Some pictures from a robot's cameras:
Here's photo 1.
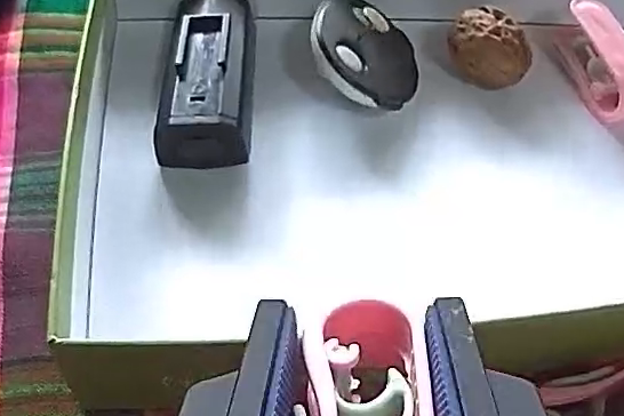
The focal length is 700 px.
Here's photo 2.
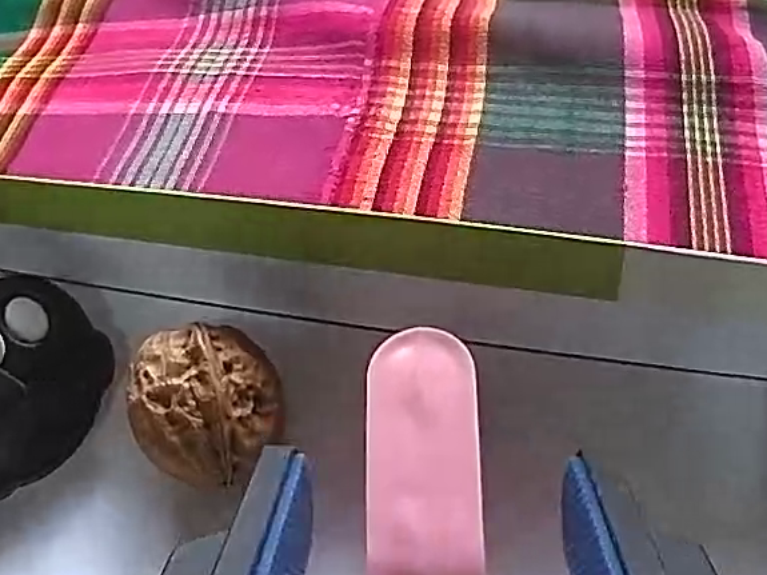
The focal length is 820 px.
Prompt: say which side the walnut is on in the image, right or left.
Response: left

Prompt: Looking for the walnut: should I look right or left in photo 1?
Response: right

